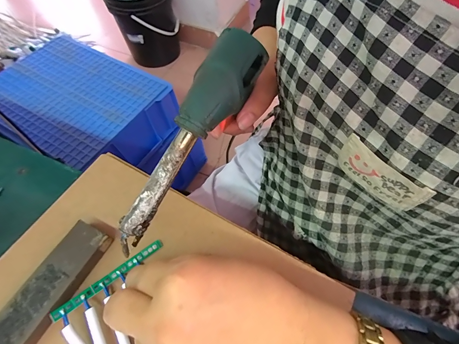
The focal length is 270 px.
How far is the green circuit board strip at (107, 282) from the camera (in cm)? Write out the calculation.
Opposite edges: (51, 318), (162, 242)
Real size parallel to the image plane ≈ 10.1 cm
Apparent size = √((162 - 51)² + (318 - 242)²) = 135 px
Depth = focal length · real size / apparent size = 270 · 10.1 / 135 = 20.2 cm
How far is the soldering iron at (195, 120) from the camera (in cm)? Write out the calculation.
Opposite edges: (252, 35), (121, 247)
Real size parallel to the image plane ≈ 18.6 cm
Apparent size = √((252 - 121)² + (247 - 35)²) = 249 px
Depth = focal length · real size / apparent size = 270 · 18.6 / 249 = 20.2 cm
